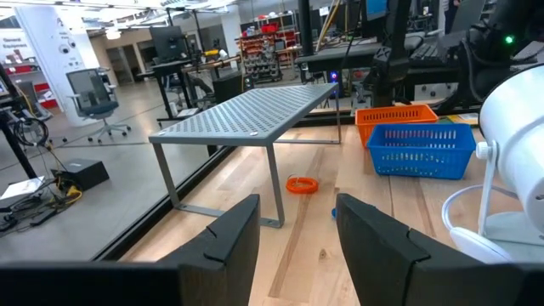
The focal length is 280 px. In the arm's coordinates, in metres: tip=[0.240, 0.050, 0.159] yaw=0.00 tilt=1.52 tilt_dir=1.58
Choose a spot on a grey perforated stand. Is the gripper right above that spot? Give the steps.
Grey perforated stand: pixel (248, 121)
Spot straight below the gripper: below the picture
Error right in the picture ≈ -0.059 m
Error up in the picture ≈ 0.302 m
Picture right, in the arm's axes = (cos(yaw), sin(yaw)) = (cos(0.00), sin(0.00)) = (1.000, 0.000)
Picture up, in the arm's axes = (-sin(yaw), cos(yaw)) = (0.000, 1.000)
Move = error right · picture right + error up · picture up = -0.059 · (1.000, 0.000) + 0.302 · (0.000, 1.000) = (-0.059, 0.302) m
Goal = tip + move = (0.240, 0.050) + (-0.059, 0.302) = (0.181, 0.352) m
Length of the move = √((-0.059)² + 0.302²) = 0.308 m
Lined up (within 0.02 m)? 0.308 ≥ 0.02, so no
